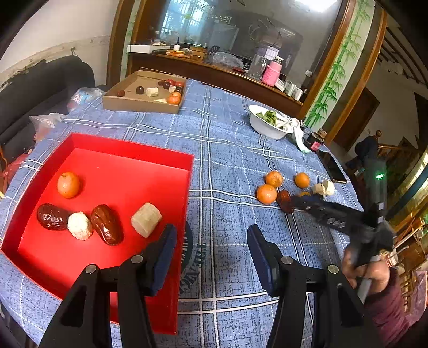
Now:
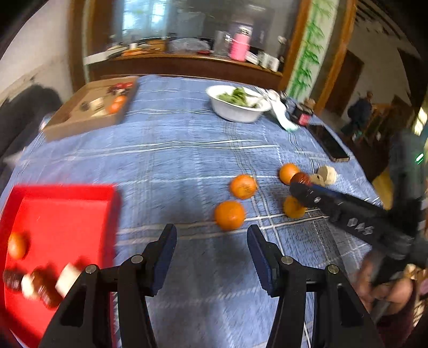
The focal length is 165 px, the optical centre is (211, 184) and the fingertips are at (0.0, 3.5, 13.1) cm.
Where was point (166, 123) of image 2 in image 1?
[217, 124]
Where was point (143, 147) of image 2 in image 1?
[201, 138]
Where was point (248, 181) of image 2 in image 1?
[278, 176]
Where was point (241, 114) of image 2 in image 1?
[272, 131]
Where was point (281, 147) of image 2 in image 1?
[297, 162]
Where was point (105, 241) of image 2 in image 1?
[186, 193]
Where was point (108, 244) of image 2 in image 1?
[187, 196]
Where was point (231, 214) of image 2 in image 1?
[268, 193]
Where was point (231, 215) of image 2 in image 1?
[268, 193]
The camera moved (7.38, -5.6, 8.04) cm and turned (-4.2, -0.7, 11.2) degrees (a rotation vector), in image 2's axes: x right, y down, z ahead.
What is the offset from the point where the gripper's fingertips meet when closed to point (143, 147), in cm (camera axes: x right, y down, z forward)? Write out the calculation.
Match in image 1: (201, 138)
Lens distortion: too large to triangulate
Depth ≈ 25.0 cm
Right of the camera ≈ -11.1 cm
Down from the camera ≈ -6.0 cm
From the fingertips = (right, down, depth) - fingertips = (-11.1, -6.0, 25.0) - (0.0, 3.5, 13.1) = (-11.1, -9.5, 11.9) cm
Between the fingers? no
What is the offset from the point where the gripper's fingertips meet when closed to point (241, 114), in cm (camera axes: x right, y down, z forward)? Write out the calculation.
Match in image 1: (272, 131)
Lens distortion: too large to triangulate
Depth ≈ 31.4 cm
Right of the camera ≈ 6.2 cm
Down from the camera ≈ -14.4 cm
From the fingertips = (right, down, depth) - fingertips = (6.2, -14.4, 31.4) - (0.0, 3.5, 13.1) = (6.2, -17.9, 18.3) cm
Between the fingers? no
